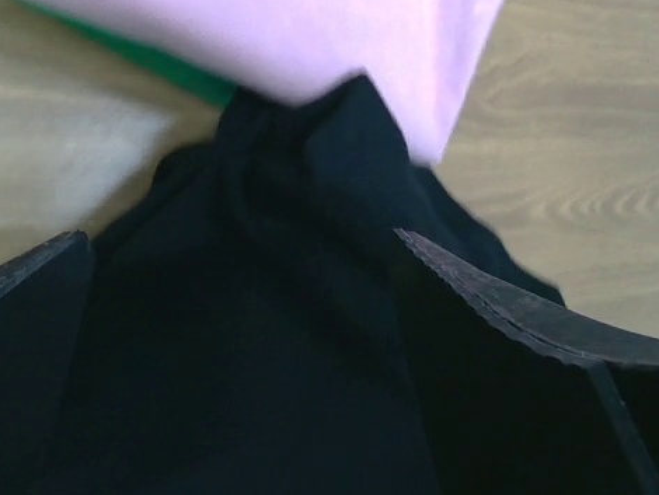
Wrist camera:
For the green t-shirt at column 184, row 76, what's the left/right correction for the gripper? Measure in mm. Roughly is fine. Roughly 23 millimetres to the left.
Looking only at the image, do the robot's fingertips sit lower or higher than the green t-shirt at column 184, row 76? The robot's fingertips are lower in the image.
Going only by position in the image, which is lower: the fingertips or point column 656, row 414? Point column 656, row 414 is lower in the image.
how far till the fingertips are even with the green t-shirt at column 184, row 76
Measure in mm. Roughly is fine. Something like 82 millimetres.
